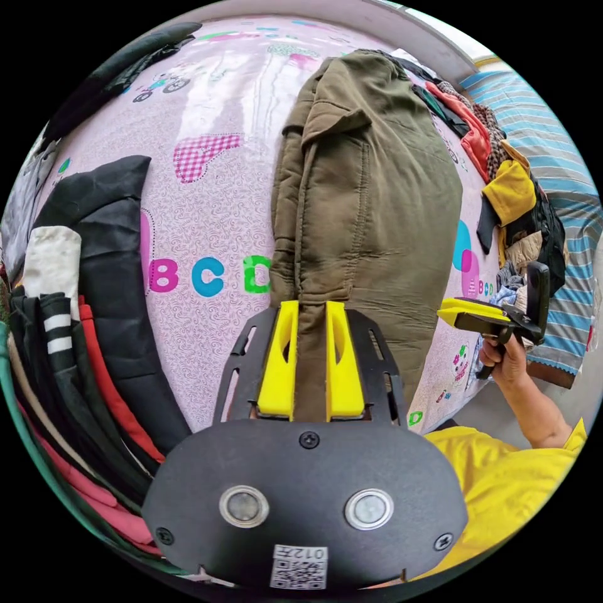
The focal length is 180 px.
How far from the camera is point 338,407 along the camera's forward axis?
0.204 ft

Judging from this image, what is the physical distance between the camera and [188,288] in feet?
0.574

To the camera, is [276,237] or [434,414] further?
[434,414]

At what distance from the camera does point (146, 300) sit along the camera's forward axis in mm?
163

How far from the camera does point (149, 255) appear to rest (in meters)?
0.157

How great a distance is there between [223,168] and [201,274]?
0.135 m

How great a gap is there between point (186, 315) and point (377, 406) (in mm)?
206

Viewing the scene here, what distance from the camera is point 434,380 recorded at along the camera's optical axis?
334mm

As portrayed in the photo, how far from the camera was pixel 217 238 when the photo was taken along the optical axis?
174mm

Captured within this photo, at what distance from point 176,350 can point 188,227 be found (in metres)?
0.149

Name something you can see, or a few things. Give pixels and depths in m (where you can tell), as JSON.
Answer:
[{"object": "brown long pants", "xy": [370, 188]}, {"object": "bed", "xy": [213, 208], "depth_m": 0.169}]

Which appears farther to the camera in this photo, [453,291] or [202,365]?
[453,291]

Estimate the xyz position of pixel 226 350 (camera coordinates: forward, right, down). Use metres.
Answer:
(0.190, -0.091, 0.050)

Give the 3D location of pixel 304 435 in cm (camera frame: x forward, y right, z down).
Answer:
(4.9, 0.0, 4.2)

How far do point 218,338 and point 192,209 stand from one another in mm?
156

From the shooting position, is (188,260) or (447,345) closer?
(188,260)

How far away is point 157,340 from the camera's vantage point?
6.81 inches

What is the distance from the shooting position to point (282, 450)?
0.143 feet
